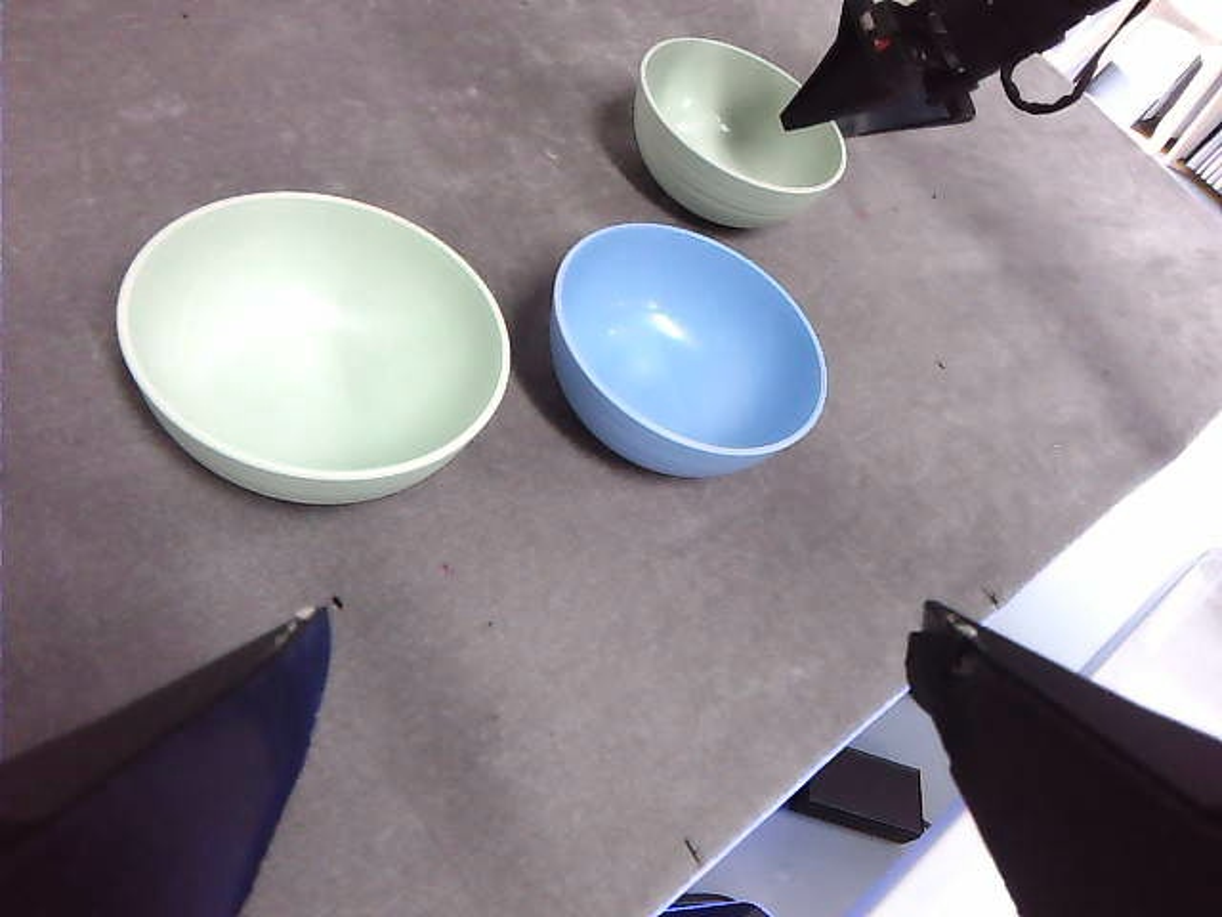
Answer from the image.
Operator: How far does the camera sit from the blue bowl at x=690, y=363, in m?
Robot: 0.452 m
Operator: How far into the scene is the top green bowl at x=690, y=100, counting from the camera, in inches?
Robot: 22.3 in
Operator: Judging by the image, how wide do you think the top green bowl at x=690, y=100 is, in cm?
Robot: 13.3 cm
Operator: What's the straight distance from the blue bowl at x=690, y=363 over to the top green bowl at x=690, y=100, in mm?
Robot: 217 mm
